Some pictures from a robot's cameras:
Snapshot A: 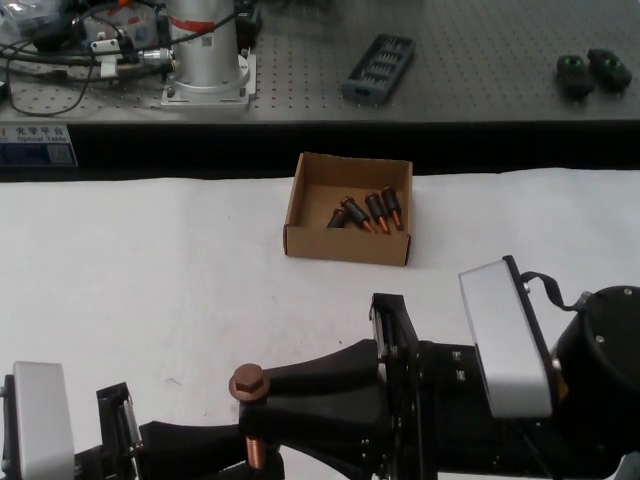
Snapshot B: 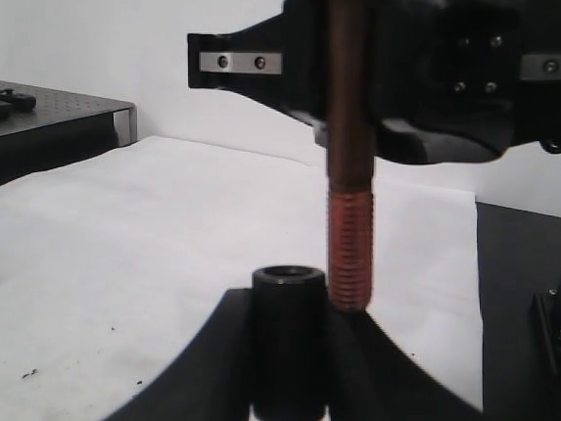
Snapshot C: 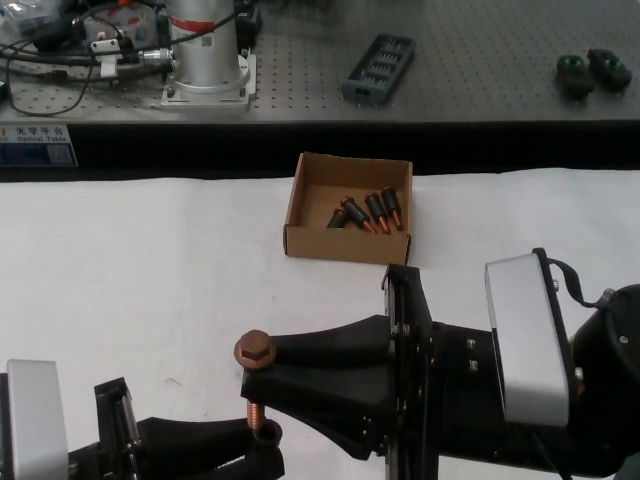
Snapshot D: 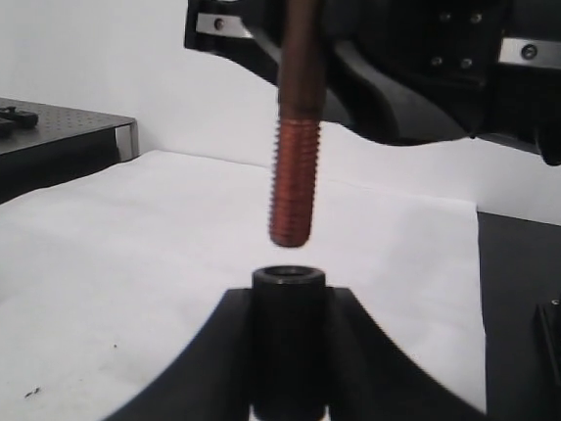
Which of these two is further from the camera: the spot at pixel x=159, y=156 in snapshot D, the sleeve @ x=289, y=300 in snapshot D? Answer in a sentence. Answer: The more distant is the spot at pixel x=159, y=156 in snapshot D.
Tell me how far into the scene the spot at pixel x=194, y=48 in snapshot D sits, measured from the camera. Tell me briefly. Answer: Roughly 18.5 cm from the viewpoint.
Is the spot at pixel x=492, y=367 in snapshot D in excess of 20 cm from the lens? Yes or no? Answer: Yes
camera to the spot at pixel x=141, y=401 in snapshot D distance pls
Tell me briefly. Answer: About 7.2 cm.
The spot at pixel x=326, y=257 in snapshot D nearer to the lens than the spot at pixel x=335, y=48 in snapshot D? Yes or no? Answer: No
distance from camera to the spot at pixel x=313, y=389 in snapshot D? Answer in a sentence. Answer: Its depth is about 10.6 cm.
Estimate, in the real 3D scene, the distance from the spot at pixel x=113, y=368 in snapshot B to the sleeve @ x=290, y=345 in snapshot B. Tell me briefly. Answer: Looks like 29.3 cm.
